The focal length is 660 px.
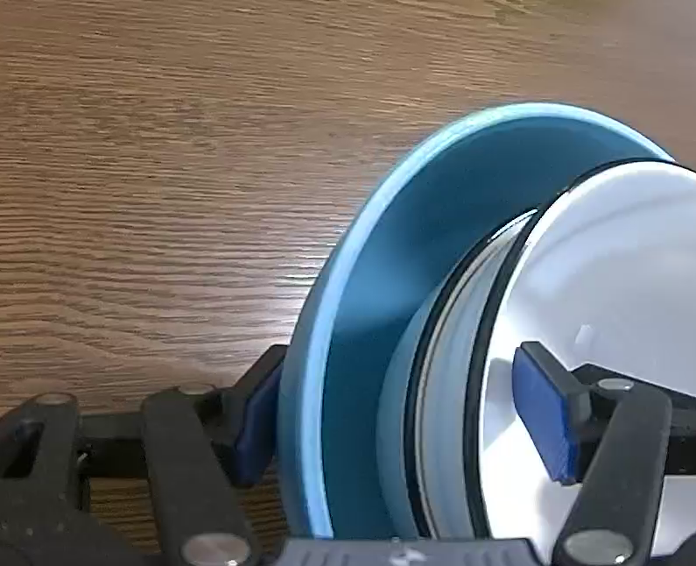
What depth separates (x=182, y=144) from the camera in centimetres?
27.1

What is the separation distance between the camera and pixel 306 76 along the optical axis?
312mm

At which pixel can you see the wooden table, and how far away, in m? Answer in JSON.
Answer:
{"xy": [64, 10], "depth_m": 0.265}

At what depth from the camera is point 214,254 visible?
0.261m

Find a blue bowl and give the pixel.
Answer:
(366, 272)

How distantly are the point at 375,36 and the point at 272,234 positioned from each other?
14.0 cm

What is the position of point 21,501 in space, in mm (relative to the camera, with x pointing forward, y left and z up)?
(70, 40, -28)

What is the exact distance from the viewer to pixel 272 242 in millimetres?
275

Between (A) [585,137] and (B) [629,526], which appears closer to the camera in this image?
(B) [629,526]

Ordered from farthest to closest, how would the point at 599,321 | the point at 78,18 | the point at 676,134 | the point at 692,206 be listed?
the point at 676,134, the point at 78,18, the point at 599,321, the point at 692,206

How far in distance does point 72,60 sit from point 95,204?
71 millimetres

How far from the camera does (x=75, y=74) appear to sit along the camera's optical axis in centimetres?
25.8

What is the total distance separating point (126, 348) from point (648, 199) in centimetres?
18.3

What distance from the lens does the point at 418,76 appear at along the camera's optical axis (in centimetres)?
34.6

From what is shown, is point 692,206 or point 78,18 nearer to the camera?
point 692,206

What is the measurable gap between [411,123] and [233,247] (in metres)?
0.123

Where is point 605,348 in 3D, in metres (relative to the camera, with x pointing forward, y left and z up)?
(0.165, -0.068, -0.019)

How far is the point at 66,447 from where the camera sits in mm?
83

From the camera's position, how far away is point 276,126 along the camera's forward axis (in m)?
0.295
